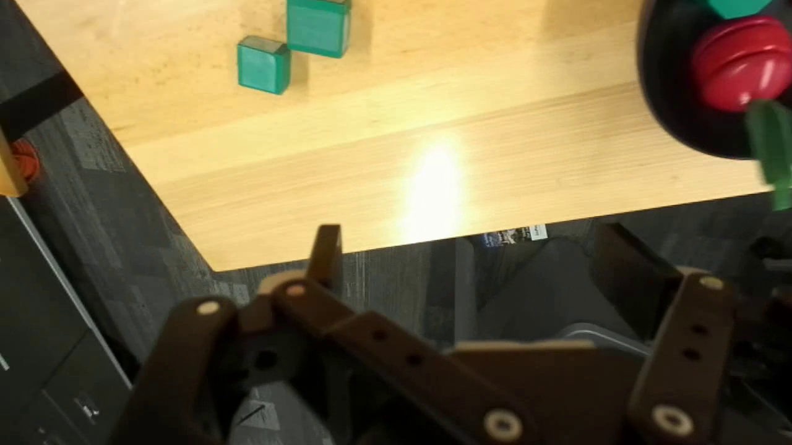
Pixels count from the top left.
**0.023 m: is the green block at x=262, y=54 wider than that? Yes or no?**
yes

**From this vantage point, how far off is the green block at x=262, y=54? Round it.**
13 in

